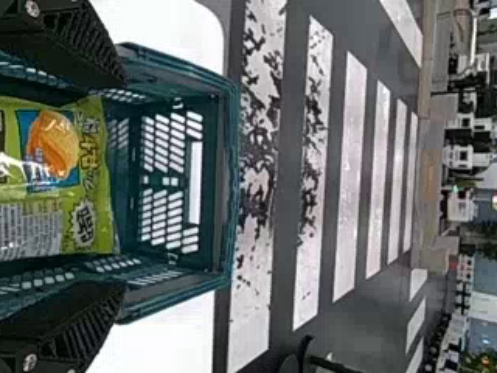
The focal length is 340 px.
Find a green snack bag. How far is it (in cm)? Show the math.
Pixel: (39, 174)
Edge pixels: (41, 104), (41, 255)
Apparent size = 255 − 104 = 151 px
Real size ≈ 13.5 cm
Depth = focal length × real size ÷ apparent size = 340 × 13.5 ÷ 151 = 30.4 cm
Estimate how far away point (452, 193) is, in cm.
786.5
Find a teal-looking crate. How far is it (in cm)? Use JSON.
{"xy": [173, 115], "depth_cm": 38.2}
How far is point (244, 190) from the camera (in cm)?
187.6
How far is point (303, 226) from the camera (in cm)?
246.8
